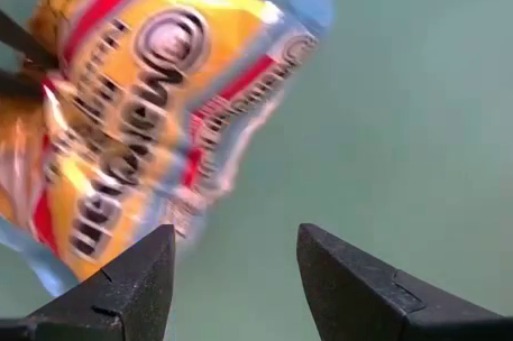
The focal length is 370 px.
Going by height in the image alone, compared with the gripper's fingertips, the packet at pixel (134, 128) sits higher.
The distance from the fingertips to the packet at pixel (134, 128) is 6.4 centimetres.
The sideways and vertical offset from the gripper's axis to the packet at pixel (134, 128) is 3.9 centimetres left and 2.6 centimetres up.
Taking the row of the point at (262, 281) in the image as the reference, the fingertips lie above it.
